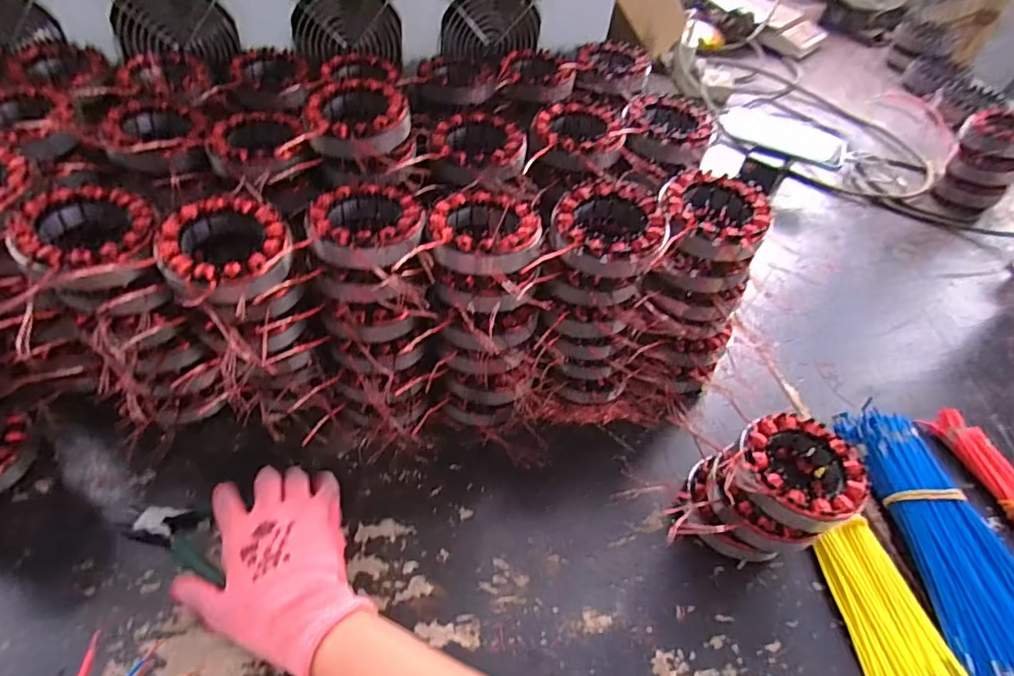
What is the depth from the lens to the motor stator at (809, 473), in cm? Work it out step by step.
Edges: (734, 473), (866, 473)
Real size parallel to the image plane ~ 9.9 cm
Size in pixels = 866 - 734 = 132 px
Focal length ~ 540 px
Distance from the camera = focal length * real size / size in pixels = 540 * 9.9 / 132 = 40.5 cm
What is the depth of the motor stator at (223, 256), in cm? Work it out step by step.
Edges: (154, 248), (292, 248)
Real size parallel to the image plane ~ 9.8 cm
Size in pixels = 292 - 154 = 138 px
Distance from the camera = focal length * real size / size in pixels = 540 * 9.8 / 138 = 38.3 cm
